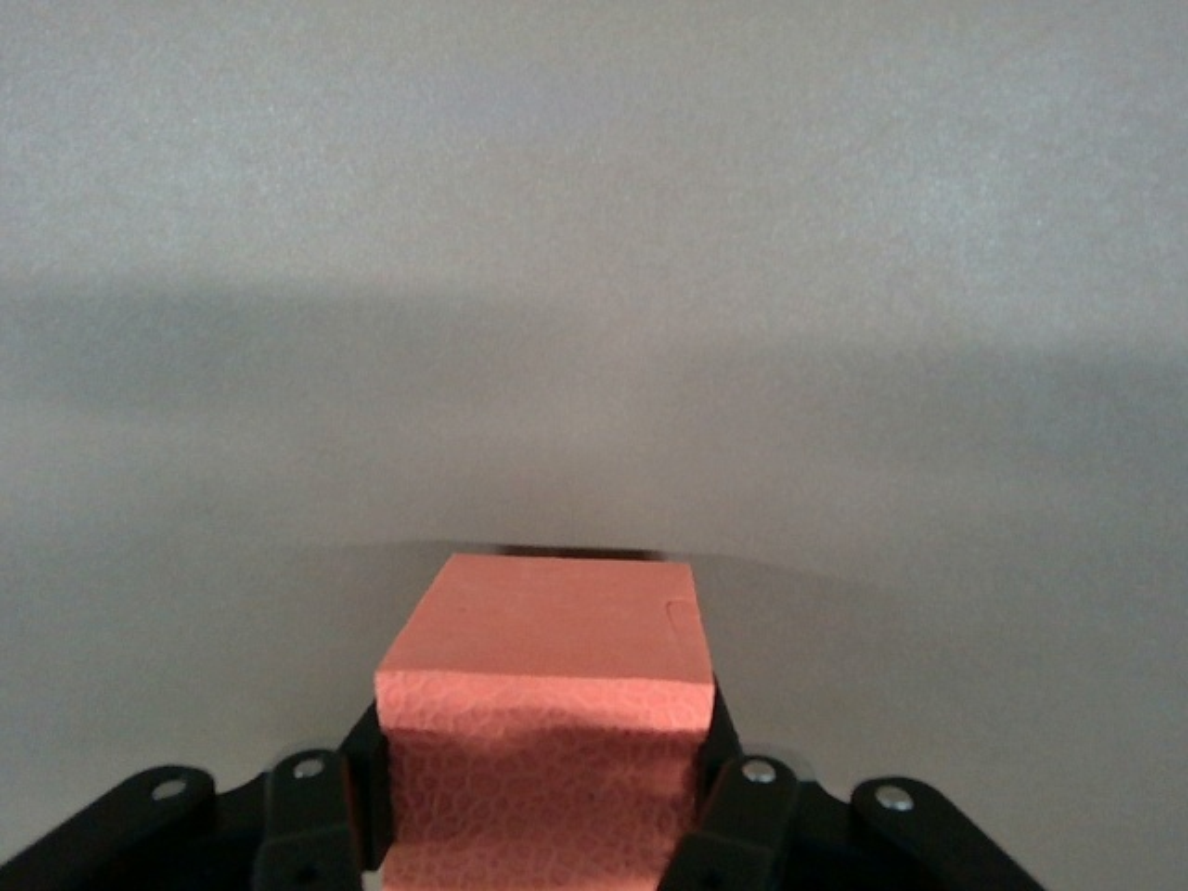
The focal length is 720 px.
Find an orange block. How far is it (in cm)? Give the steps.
Location: (546, 685)
Opposite edges: (381, 723), (708, 723)
Apparent size = 708 - 381 = 327 px
Actual size ~ 5.8 cm
Depth = focal length * actual size / apparent size = 720 * 5.8 / 327 = 12.8 cm
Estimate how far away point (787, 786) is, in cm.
11.0
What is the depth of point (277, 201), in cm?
17.4
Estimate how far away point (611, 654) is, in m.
0.13
